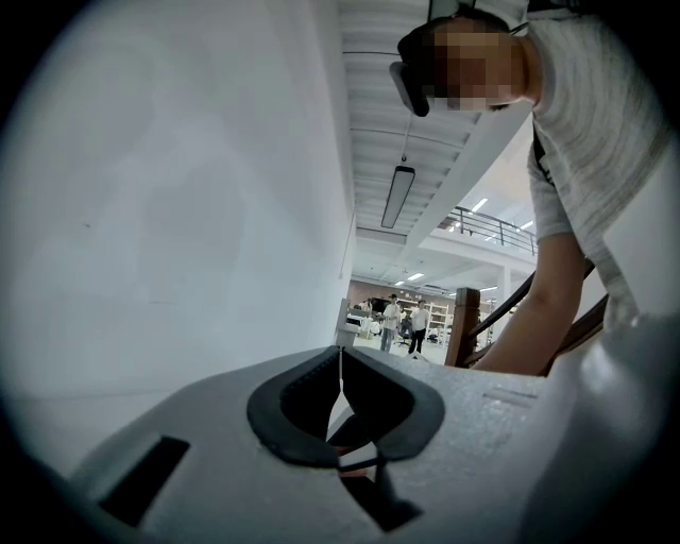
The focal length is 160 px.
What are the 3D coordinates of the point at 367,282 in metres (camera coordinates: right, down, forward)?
(1.048, 0.479, 6.337)

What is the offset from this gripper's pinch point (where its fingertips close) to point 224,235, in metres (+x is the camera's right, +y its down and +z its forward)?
(-0.276, -0.134, 0.209)

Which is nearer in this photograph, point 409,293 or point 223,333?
point 223,333

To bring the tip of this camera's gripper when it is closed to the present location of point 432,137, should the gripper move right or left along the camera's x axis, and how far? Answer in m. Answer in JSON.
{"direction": "right", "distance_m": 0.847}

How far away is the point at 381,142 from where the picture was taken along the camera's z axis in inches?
53.02

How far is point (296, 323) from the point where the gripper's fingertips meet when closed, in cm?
89.1

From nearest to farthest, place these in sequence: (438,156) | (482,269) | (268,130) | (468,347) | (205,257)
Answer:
(205,257), (268,130), (468,347), (438,156), (482,269)

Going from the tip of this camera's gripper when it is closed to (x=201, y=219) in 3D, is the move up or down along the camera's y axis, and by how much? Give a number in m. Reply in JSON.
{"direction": "up", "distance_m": 0.153}

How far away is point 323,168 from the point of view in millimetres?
860

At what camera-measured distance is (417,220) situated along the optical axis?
257.5cm

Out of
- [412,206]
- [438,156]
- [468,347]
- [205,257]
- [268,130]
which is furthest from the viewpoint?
[412,206]

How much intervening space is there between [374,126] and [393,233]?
2.34 metres

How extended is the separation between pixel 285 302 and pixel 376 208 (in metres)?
2.36

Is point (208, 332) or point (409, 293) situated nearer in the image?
point (208, 332)

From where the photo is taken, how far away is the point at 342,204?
161.4 cm

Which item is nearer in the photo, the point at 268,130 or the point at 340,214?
the point at 268,130

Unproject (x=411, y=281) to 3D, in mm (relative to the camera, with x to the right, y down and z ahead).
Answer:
(2626, 405, 5655)

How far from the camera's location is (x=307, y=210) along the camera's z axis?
30.89 inches

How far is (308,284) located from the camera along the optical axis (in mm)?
1029

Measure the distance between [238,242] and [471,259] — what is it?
414.8 cm

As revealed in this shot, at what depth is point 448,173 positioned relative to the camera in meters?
1.43

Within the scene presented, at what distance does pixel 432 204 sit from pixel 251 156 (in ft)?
7.61

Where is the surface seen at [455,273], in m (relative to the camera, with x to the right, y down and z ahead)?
(3.177, 0.097, 3.913)

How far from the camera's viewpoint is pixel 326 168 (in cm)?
92.1

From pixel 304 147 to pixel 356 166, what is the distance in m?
1.43

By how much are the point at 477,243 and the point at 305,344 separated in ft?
13.19

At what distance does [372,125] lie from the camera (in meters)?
1.18
